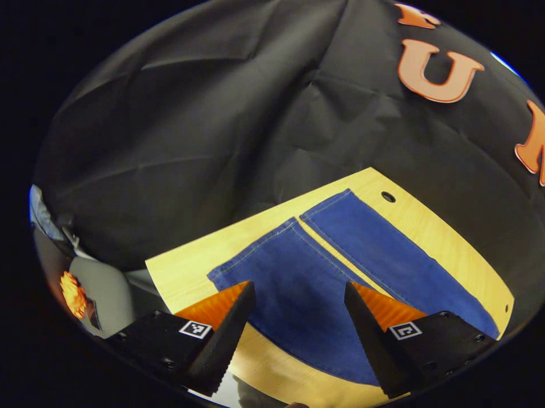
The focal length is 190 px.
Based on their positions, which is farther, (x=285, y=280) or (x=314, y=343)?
(x=285, y=280)

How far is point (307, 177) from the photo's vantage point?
82.7 cm

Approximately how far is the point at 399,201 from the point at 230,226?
54.4 cm

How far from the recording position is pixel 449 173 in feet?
1.241

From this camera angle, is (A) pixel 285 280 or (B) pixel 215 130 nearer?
(A) pixel 285 280

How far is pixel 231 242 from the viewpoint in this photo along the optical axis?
307 mm

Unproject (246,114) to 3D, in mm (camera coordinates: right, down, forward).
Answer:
(-103, -356, 566)

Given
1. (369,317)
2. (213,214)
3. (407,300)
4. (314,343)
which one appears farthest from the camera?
(213,214)

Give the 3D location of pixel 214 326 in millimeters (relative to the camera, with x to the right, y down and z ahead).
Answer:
(-35, 73, 74)

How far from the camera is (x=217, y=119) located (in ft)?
1.744

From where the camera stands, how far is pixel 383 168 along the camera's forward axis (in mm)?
619

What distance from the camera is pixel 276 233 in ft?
1.098

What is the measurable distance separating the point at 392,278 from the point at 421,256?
0.144m

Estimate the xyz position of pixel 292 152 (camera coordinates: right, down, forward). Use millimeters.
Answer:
(85, -266, 784)

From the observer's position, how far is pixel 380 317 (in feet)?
0.232

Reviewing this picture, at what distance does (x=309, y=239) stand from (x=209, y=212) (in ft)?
2.026

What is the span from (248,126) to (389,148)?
1.756 feet

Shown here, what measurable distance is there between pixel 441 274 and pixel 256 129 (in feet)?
2.650

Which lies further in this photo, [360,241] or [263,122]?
[263,122]

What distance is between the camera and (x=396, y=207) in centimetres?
48.4

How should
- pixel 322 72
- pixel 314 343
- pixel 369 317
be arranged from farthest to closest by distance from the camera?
pixel 322 72
pixel 314 343
pixel 369 317

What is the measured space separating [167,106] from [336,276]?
0.673 m

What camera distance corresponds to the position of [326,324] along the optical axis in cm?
20.4
